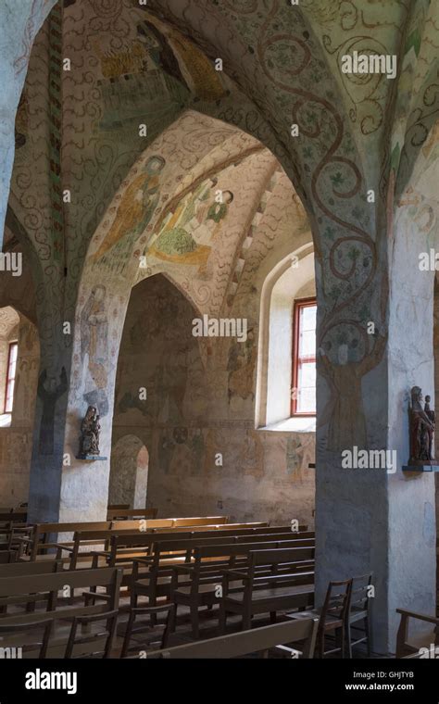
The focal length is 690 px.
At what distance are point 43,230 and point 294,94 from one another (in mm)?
5892

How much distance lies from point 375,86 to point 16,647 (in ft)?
22.9

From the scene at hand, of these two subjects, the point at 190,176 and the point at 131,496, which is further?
the point at 131,496

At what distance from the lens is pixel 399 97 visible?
798 centimetres

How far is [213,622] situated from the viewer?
8.38m

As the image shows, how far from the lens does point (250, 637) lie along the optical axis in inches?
150

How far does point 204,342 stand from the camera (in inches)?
678

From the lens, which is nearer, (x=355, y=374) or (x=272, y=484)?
(x=355, y=374)

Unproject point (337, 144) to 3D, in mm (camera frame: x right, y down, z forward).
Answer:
(1433, -2524, 8430)

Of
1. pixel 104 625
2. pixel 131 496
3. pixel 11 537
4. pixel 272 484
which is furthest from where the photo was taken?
pixel 131 496

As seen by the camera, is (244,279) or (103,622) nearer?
(103,622)

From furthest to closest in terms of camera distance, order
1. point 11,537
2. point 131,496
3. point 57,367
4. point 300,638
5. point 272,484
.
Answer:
1. point 131,496
2. point 272,484
3. point 57,367
4. point 11,537
5. point 300,638

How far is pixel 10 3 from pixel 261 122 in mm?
5599

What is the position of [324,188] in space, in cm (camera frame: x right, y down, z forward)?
(130, -202, 859)

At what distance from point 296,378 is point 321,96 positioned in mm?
8593

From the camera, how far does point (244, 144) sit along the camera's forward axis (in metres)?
13.0

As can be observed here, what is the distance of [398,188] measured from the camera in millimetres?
8258

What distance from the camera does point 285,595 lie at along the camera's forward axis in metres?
7.74

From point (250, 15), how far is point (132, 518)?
37.7ft

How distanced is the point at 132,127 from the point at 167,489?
30.8ft

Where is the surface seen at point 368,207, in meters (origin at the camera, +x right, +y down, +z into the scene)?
(1.77, -1.73, 8.27)

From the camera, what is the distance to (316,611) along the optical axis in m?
7.14

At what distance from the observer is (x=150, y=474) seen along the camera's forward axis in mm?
18297
